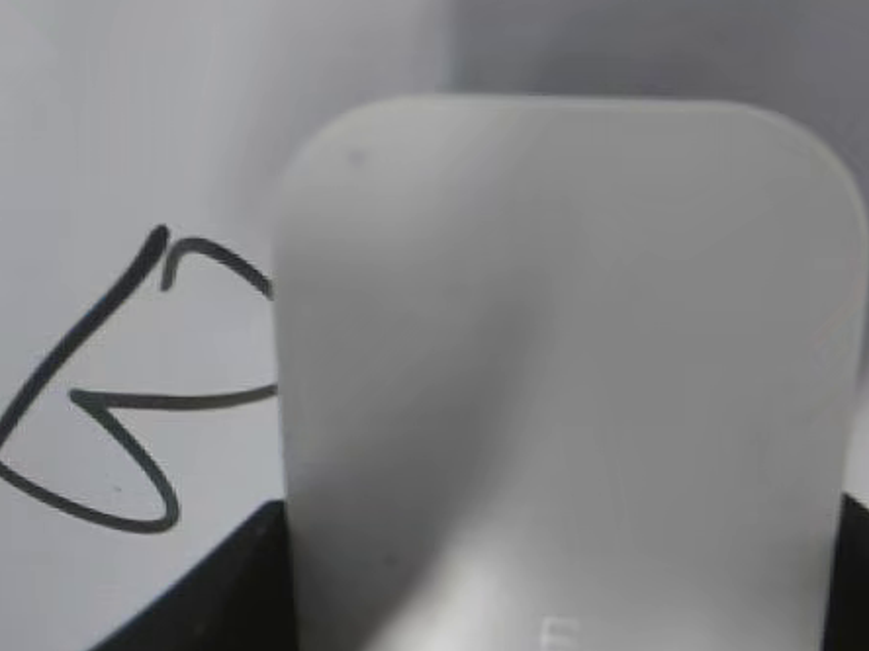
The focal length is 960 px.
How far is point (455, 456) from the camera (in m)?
0.104
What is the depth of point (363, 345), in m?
0.102
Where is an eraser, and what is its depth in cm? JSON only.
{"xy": [570, 395], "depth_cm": 10.3}
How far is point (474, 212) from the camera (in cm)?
9.8
